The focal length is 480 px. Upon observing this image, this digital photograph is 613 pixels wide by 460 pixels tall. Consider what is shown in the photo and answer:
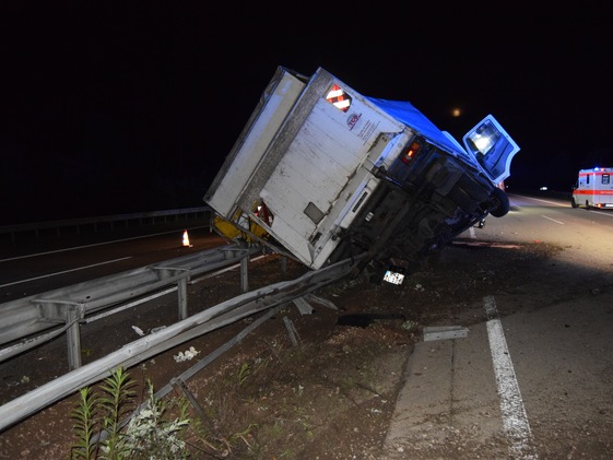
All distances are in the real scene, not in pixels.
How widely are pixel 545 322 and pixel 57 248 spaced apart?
13469mm

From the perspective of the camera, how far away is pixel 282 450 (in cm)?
340

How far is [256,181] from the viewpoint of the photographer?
681 cm

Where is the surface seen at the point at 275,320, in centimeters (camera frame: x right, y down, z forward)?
(-42, 124, 658)

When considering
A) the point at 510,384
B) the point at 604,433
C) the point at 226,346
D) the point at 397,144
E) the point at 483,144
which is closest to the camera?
the point at 604,433

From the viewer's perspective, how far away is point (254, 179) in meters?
6.83

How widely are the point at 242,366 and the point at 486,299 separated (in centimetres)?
419

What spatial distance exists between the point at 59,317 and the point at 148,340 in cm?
78

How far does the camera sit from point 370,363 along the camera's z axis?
4.88m

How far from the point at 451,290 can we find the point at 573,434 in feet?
15.0

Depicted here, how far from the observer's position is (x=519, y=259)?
34.8 feet

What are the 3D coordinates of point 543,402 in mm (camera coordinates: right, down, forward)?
(1918, 1396, 3865)

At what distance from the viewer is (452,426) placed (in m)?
3.57

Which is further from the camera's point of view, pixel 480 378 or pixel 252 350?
pixel 252 350

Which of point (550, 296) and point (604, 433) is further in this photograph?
point (550, 296)

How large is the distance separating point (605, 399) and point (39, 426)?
15.1 feet

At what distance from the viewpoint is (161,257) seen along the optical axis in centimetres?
1207

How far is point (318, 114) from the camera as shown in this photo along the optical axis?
649cm

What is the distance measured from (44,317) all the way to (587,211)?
28542 mm

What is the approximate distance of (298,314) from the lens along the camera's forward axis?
687 centimetres

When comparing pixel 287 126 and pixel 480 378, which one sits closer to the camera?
pixel 480 378

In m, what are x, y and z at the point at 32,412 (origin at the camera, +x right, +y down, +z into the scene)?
(-1.54, 1.02, 2.69)

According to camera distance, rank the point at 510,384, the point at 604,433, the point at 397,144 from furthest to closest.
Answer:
the point at 397,144
the point at 510,384
the point at 604,433
